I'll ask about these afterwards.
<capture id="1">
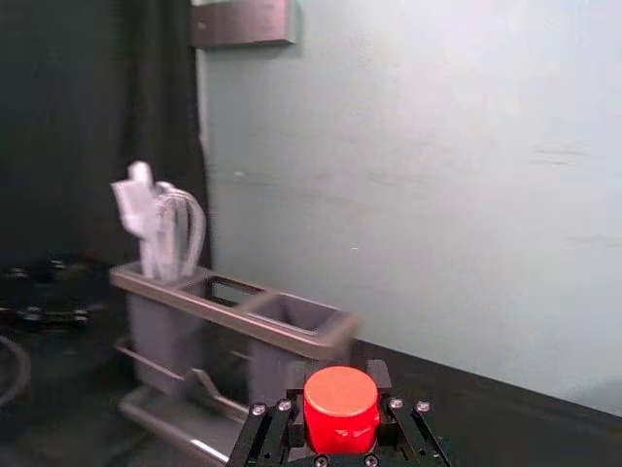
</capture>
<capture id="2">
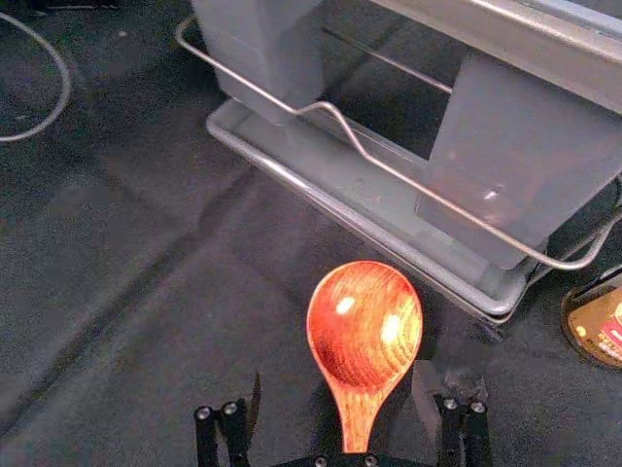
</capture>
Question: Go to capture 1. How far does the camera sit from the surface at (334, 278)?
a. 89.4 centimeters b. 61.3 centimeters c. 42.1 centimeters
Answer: a

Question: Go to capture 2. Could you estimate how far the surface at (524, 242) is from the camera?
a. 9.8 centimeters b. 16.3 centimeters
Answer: b

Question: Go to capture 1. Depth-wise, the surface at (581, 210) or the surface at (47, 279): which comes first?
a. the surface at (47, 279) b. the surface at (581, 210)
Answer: a

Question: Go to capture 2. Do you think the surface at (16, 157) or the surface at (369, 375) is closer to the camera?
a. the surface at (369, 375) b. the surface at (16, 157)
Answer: a

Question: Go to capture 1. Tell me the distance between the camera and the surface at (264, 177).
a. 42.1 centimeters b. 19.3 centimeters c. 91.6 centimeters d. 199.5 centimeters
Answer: c

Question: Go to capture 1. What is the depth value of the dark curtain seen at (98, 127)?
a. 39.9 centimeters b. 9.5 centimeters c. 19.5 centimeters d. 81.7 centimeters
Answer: d

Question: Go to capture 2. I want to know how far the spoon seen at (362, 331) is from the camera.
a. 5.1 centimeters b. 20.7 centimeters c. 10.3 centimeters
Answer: b

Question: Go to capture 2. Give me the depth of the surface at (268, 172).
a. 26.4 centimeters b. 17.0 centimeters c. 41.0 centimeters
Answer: a

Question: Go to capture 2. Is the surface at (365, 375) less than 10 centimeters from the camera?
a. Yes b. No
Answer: b

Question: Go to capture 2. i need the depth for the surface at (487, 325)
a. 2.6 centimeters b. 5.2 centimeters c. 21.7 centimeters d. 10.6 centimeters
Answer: c

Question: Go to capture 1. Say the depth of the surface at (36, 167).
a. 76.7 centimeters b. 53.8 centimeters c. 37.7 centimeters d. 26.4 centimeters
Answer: a

